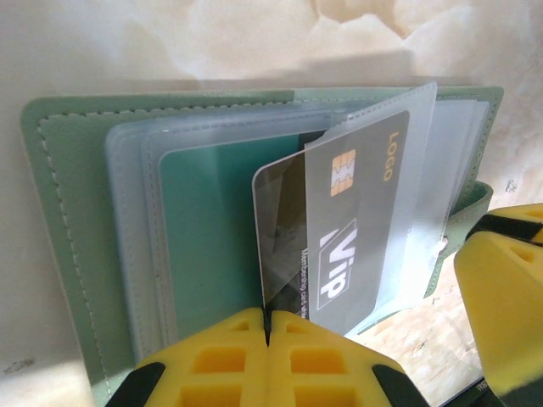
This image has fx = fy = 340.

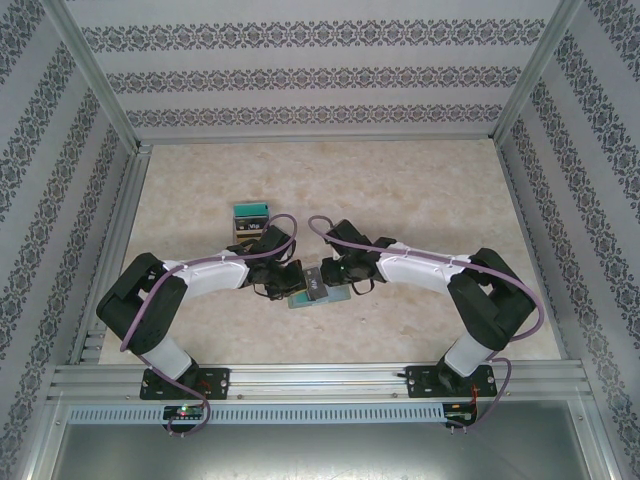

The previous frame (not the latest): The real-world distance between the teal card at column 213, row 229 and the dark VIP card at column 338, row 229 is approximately 1.4in.
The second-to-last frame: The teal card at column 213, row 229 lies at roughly 3.0in from the camera.
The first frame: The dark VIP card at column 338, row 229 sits 3.7in from the camera.
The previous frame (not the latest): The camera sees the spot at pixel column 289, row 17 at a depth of 3.0in.
